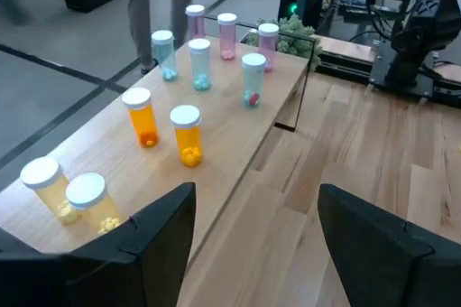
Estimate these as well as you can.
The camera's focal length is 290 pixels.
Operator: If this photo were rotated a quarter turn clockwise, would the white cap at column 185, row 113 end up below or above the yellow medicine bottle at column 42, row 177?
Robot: Below.
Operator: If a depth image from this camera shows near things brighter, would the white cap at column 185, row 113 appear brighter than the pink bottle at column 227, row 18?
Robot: Yes.
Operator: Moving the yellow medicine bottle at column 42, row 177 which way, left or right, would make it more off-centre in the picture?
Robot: Left.
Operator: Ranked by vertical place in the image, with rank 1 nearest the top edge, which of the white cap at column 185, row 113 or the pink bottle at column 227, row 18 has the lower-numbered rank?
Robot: The pink bottle.
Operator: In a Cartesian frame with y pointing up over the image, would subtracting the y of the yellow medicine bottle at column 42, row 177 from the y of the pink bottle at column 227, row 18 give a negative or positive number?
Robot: Positive.
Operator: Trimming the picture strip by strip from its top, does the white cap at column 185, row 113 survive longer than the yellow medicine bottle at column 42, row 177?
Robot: No.
